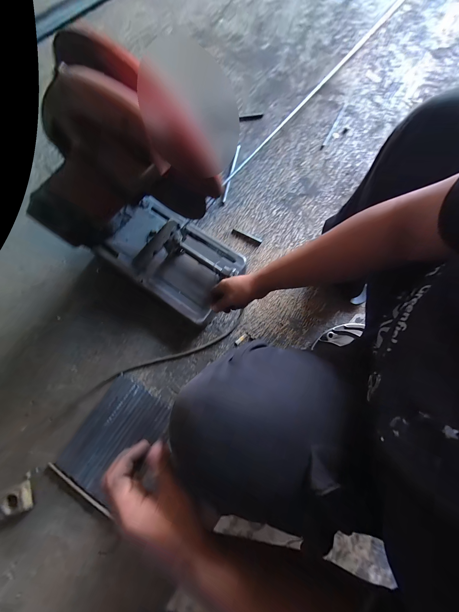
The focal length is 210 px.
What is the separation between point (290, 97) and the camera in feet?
2.918

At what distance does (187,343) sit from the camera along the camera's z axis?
2.123 ft

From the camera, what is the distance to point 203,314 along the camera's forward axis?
0.607m

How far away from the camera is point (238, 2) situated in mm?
985

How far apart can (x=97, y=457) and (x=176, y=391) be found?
0.245 metres

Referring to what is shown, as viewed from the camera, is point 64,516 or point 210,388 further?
point 64,516

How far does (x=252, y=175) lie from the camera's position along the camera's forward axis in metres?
0.788

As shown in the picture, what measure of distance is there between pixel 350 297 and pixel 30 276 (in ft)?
3.434

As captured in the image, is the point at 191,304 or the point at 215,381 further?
the point at 191,304

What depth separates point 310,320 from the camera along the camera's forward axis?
0.676 m

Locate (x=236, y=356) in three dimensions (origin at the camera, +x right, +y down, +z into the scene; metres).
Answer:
(0.009, 0.060, 0.254)

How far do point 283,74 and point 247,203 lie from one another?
650 mm

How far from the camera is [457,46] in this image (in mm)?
942

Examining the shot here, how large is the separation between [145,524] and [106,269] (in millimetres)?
617

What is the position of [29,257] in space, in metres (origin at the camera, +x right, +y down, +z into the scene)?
(-0.670, -0.163, 0.709)

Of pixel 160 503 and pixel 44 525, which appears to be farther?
pixel 44 525

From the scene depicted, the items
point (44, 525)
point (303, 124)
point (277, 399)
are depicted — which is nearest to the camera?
point (277, 399)

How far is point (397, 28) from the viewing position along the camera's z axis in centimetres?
94.6

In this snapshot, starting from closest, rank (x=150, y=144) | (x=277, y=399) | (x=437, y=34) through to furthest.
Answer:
(x=277, y=399)
(x=150, y=144)
(x=437, y=34)

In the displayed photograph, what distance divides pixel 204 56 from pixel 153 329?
4.353 feet

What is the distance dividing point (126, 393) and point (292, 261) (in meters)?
0.572

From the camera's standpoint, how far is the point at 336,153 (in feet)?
2.680

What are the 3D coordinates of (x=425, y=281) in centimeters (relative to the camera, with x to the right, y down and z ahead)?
(20.4, -2.5, 22.0)
